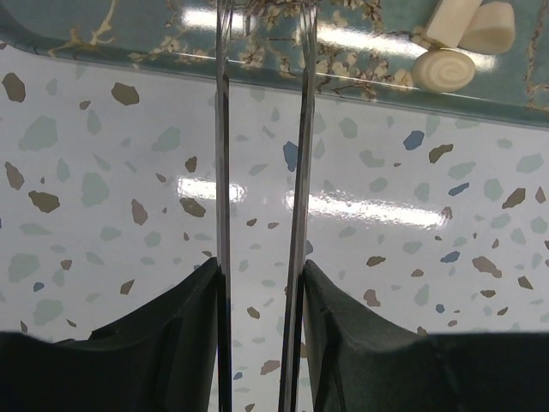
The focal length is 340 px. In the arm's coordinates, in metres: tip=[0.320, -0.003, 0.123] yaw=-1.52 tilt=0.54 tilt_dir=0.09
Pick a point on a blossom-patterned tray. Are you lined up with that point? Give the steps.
Blossom-patterned tray: pixel (371, 43)
Where the gripper would land: (270, 197)
Error right in the picture ≈ 0.065 m
Error up in the picture ≈ 0.106 m
Picture right, in the arm's axes = (cos(yaw), sin(yaw)) = (cos(-1.52), sin(-1.52)) = (0.051, -0.999)
Picture up, in the arm's axes = (-sin(yaw), cos(yaw)) = (0.999, 0.051)
Move = error right * picture right + error up * picture up = 0.065 * (0.051, -0.999) + 0.106 * (0.999, 0.051) = (0.109, -0.060) m
New position = tip + move = (0.320, -0.003) + (0.109, -0.060) = (0.429, -0.063) m
Length of the move = sqrt(0.109^2 + (-0.060)^2) = 0.124 m
Lined up (within 0.02 m)? 0.124 >= 0.02, so no
